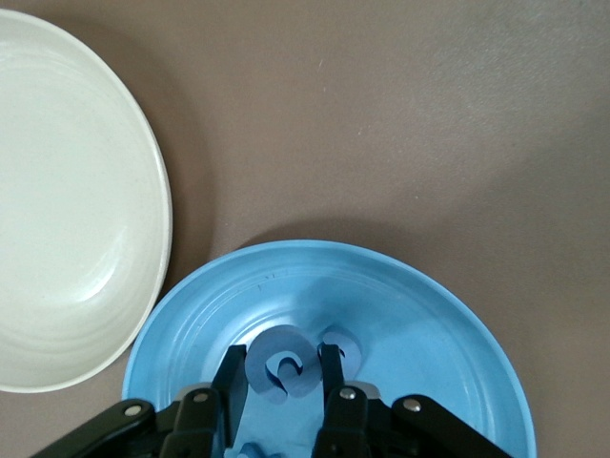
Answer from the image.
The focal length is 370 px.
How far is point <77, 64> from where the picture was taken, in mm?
193 millimetres.

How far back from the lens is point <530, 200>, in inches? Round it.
7 inches.

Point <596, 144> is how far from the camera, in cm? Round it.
16 centimetres.

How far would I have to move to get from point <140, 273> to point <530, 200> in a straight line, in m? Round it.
0.21 metres.

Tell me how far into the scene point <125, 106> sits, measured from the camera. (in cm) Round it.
19 centimetres.

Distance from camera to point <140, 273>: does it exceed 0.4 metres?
Nope.

